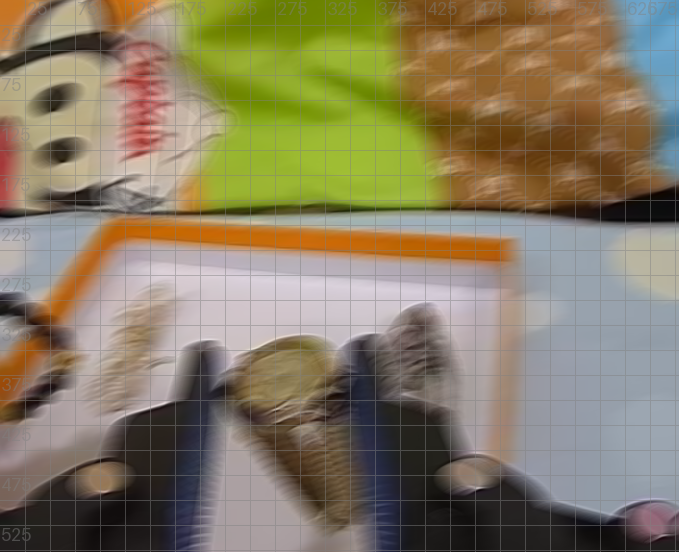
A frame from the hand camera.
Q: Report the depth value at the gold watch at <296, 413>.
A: ~11 centimetres
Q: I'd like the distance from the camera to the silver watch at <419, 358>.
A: ~25 centimetres
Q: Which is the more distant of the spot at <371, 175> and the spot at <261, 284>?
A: the spot at <371, 175>
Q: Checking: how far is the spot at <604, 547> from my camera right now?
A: ~7 centimetres
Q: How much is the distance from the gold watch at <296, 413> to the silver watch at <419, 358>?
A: ~14 centimetres
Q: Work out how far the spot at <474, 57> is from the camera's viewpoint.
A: ~35 centimetres
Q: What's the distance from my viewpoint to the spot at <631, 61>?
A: ~30 centimetres
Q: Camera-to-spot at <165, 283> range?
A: ~31 centimetres
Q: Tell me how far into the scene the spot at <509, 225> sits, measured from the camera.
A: ~31 centimetres
